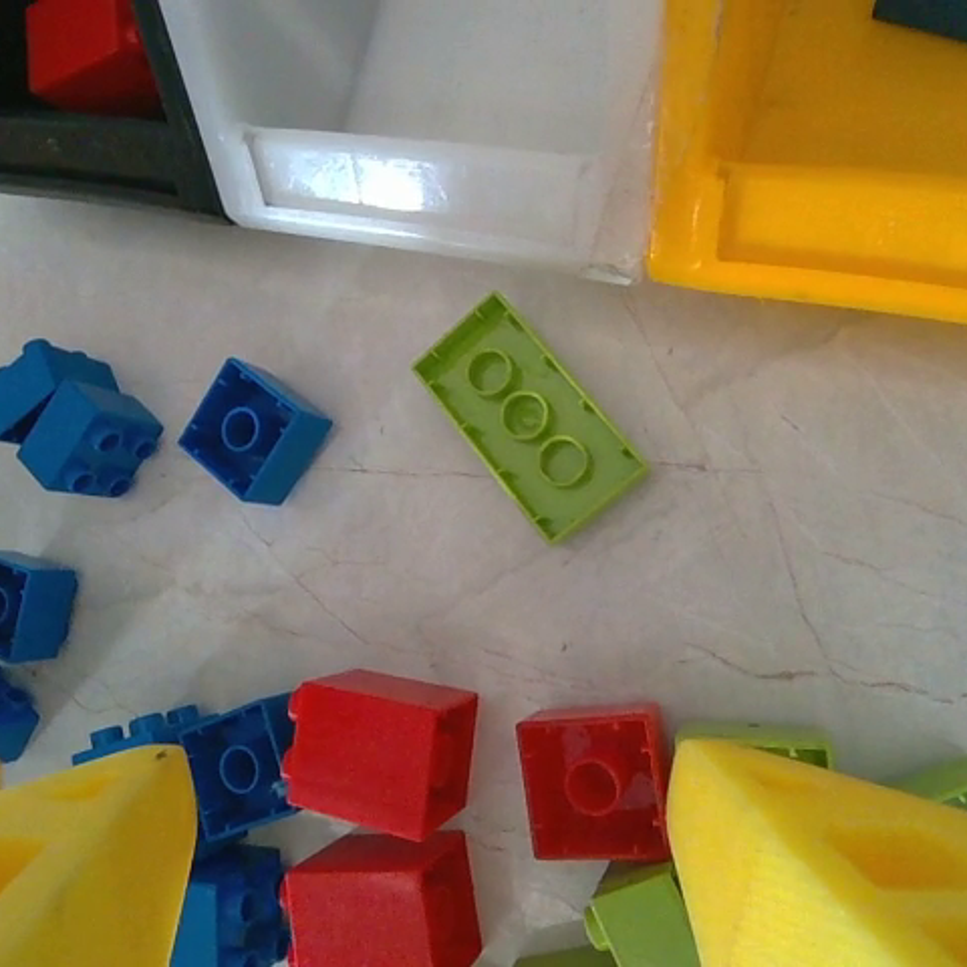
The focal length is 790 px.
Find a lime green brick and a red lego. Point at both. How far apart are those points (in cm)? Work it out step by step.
Lime green brick: pixel (542, 438), depth ~ 20.8 cm
Red lego: pixel (377, 760), depth ~ 19.4 cm
Offset across the image ~ 9.1 cm
Depth offset = 20.8 - 19.4 = 1.4 cm
Total distance = sqrt(offset across the image**2 + depth offset**2) = sqrt(9.1**2 + 1.4**2) = 9.2 cm
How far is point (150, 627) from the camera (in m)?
0.27
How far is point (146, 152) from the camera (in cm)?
23.2
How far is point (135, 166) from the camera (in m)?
0.24
